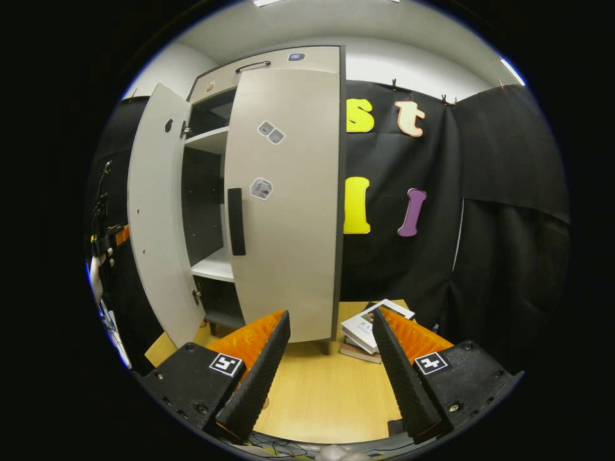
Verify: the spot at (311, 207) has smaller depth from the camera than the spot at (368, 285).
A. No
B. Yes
B
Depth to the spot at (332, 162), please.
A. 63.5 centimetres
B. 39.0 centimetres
B
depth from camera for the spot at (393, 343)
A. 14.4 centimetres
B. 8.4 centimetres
B
